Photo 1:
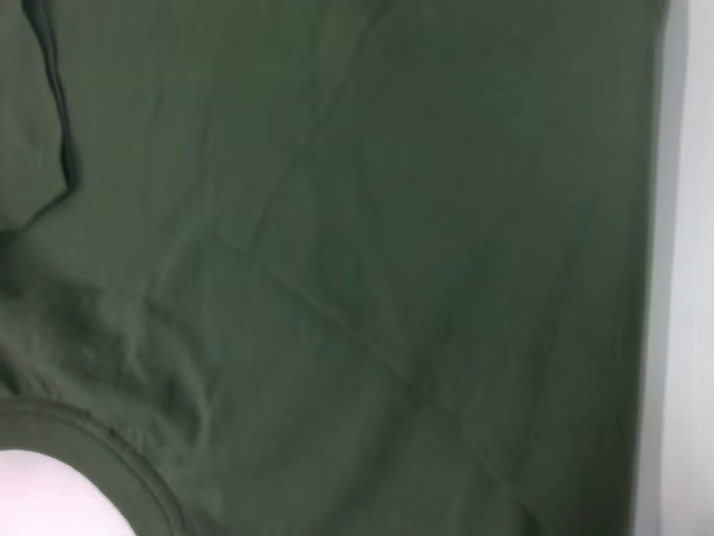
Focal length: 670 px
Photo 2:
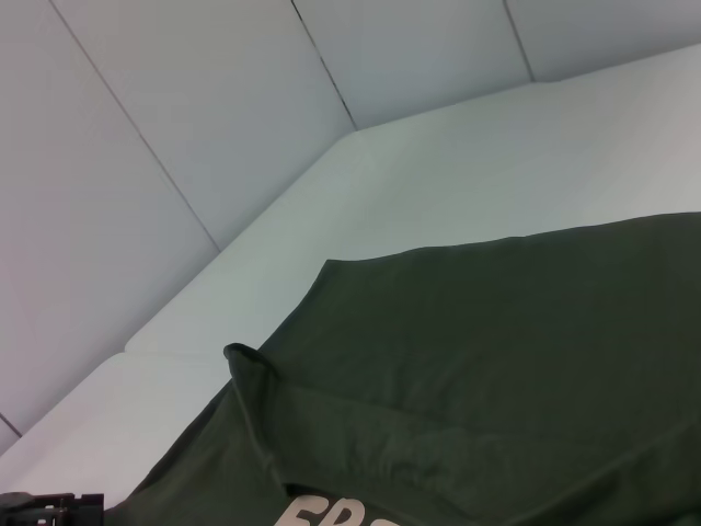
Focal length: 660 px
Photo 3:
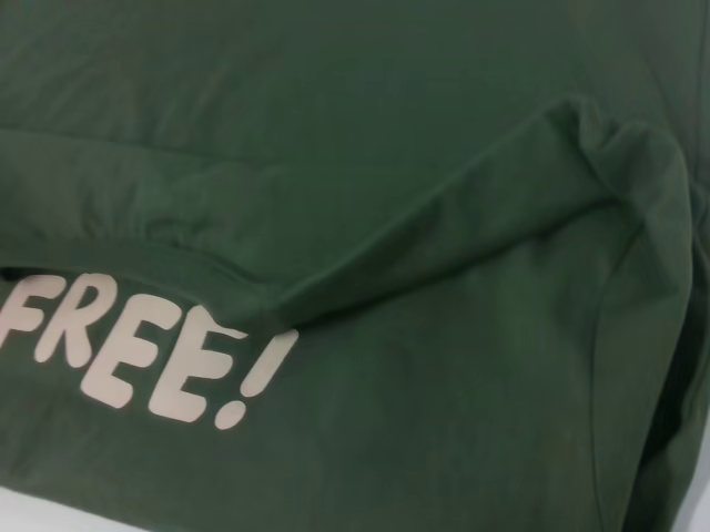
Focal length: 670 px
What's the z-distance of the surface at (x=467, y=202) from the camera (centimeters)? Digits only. 28.1
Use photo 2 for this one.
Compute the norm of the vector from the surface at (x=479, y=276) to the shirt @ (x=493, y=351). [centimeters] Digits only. 11.6
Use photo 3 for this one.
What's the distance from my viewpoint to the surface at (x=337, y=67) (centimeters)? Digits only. 36.9
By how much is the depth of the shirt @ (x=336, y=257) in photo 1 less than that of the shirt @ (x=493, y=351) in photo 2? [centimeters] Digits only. 24.7
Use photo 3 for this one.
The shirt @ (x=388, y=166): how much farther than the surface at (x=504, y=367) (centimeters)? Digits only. 7.2
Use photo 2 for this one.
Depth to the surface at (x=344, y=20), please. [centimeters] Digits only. 109.8
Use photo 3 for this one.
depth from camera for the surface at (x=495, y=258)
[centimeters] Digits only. 27.3
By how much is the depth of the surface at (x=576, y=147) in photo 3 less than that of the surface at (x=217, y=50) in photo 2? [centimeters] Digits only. 77.7
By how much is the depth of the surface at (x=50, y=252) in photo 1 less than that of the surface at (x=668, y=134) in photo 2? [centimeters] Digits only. 28.6
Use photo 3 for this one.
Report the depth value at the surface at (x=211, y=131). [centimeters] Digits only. 37.6
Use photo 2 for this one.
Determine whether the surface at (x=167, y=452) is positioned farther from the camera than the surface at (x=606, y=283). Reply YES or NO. YES
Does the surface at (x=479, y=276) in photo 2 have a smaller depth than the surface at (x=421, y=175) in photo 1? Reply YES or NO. NO
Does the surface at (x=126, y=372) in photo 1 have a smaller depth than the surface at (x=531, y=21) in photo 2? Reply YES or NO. YES
